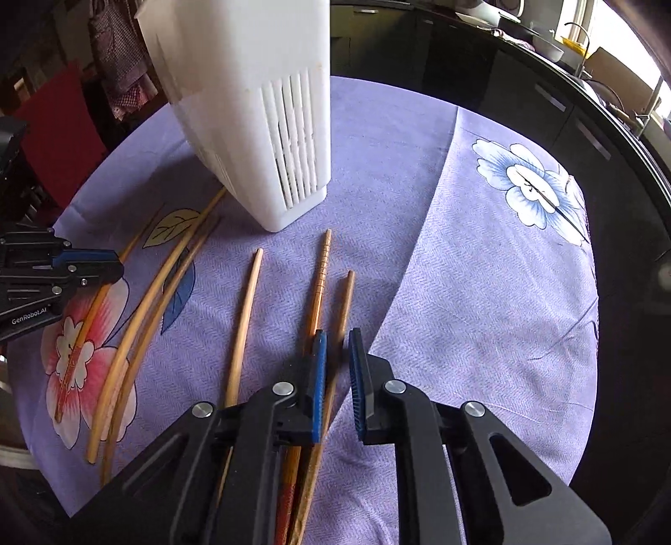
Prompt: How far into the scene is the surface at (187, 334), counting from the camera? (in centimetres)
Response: 13.3

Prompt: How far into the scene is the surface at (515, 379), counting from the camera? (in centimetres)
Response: 11.6

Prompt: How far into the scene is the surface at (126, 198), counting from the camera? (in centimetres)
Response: 18.7

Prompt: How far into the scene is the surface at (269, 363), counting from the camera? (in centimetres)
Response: 12.6

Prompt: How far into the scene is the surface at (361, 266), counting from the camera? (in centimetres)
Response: 15.0

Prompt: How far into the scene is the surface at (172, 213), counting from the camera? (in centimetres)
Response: 17.3

